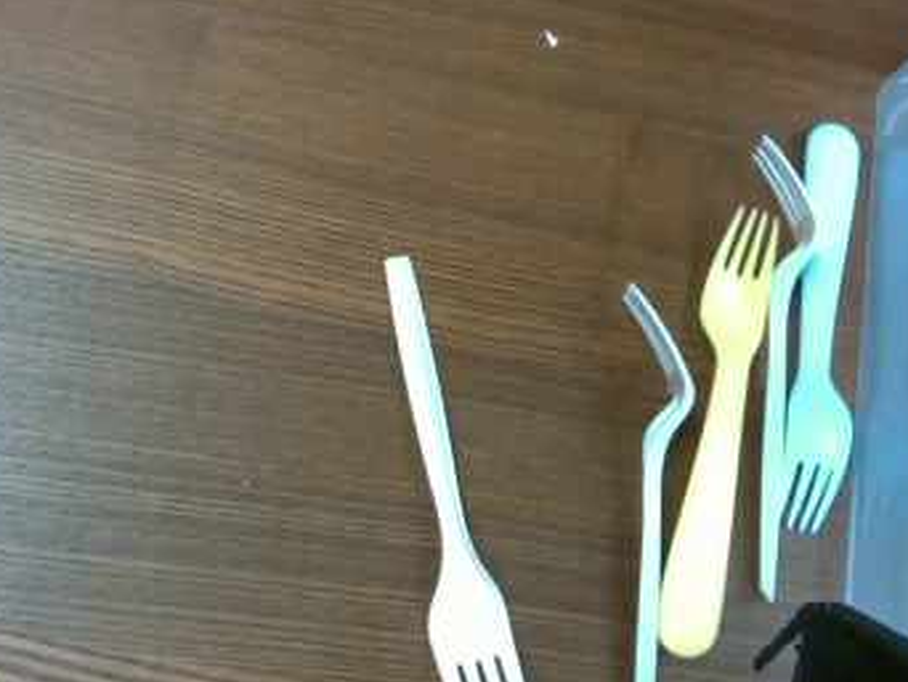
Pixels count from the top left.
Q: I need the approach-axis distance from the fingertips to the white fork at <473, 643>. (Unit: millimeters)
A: Around 136 mm to go.
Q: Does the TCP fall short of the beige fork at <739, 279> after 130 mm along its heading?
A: Yep
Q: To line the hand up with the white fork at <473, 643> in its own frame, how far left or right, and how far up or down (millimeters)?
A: It's 28 mm to the right and 138 mm down in the gripper's frame.
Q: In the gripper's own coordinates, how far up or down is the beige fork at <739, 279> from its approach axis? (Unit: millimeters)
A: The gripper's vertical error to the beige fork at <739, 279>, expressed in its own frame, is 48 mm down.
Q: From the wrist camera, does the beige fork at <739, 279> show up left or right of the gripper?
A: Pretty sure it's right.
